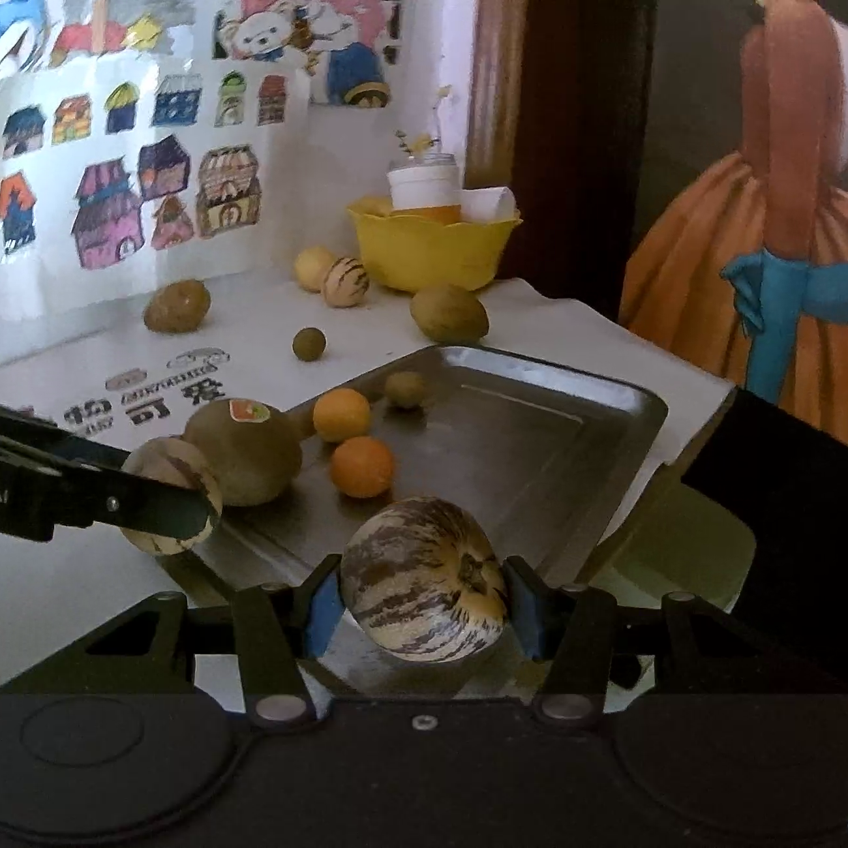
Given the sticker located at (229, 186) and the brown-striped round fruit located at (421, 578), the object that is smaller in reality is the brown-striped round fruit.
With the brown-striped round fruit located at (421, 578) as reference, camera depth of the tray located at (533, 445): farther.
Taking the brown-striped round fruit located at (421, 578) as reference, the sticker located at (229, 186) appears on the left side in the photo.
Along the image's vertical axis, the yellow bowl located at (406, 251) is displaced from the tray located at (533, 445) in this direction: up.
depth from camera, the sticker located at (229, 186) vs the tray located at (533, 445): farther
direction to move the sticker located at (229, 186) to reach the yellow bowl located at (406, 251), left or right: right
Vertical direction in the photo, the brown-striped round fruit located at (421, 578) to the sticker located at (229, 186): up.
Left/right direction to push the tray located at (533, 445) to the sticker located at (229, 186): left.
